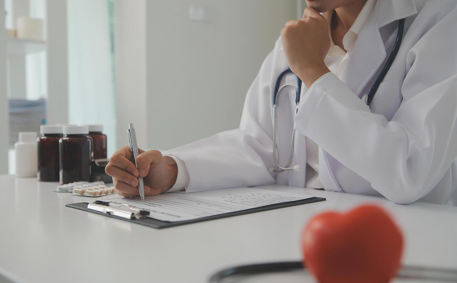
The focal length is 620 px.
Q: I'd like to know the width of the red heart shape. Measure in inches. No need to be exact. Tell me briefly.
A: Something like 3 in.
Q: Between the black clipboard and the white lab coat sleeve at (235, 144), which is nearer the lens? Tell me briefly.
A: Looks like the black clipboard.
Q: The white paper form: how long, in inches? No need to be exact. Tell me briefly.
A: around 12 in
